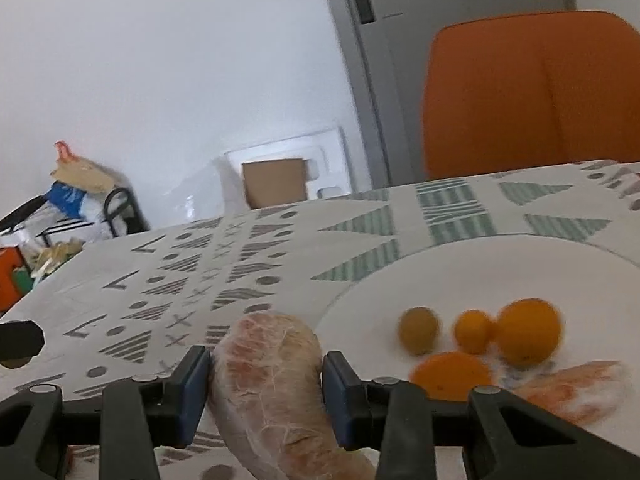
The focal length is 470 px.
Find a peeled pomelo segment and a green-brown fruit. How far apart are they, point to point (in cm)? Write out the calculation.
Peeled pomelo segment: pixel (278, 397), depth ≈ 11.5 cm
Green-brown fruit: pixel (419, 331), depth ≈ 25.4 cm
Offset in the image plane ≈ 8.3 cm
Depth offset = 25.4 − 11.5 = 13.9 cm
Straight-line distance = √(offset in the image plane² + depth offset²) = √(8.3² + 13.9²) = 16.2 cm
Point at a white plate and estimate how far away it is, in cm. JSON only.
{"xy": [633, 284], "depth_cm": 20.4}
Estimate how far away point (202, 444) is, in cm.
25.0
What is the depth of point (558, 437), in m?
0.07
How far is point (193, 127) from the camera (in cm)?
181.8
